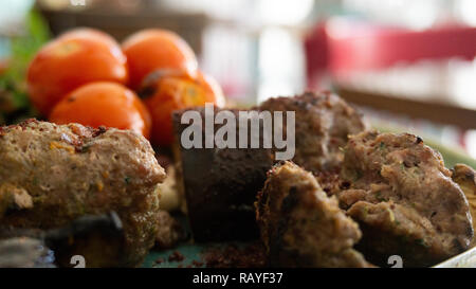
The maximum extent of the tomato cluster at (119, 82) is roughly 8.4 cm.
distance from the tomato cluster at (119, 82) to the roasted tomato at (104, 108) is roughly 4.6 cm
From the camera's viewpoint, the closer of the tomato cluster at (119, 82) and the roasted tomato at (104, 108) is the roasted tomato.
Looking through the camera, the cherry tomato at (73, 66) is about 30.2 cm away.
